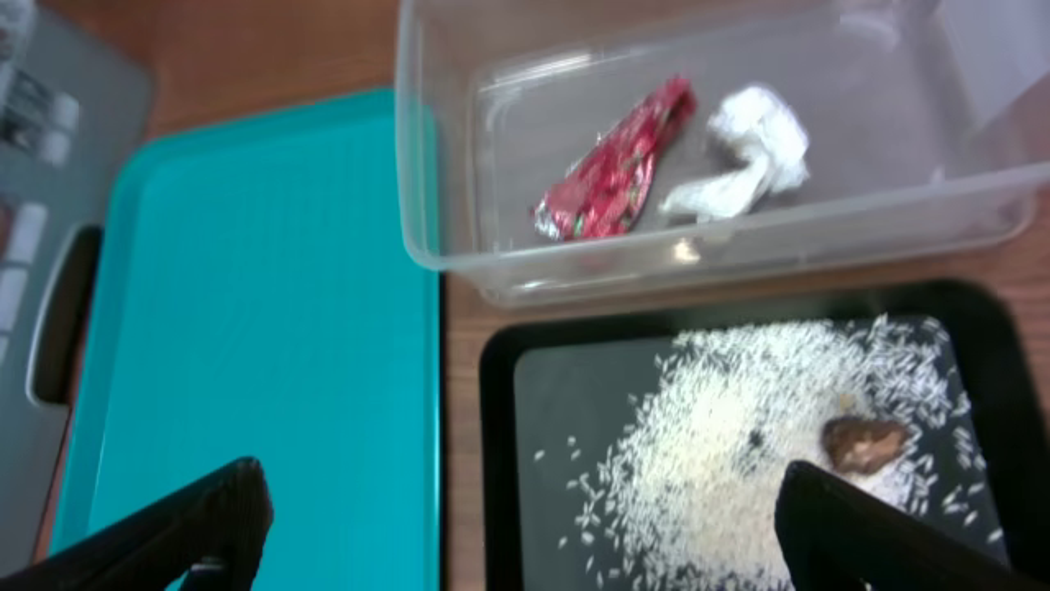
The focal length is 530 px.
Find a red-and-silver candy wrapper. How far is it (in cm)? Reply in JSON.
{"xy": [588, 207], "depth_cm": 33.4}
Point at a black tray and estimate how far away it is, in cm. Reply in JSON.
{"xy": [968, 311], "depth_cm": 27.4}
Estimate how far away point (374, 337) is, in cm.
37.7
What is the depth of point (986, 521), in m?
0.27
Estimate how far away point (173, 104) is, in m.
0.49
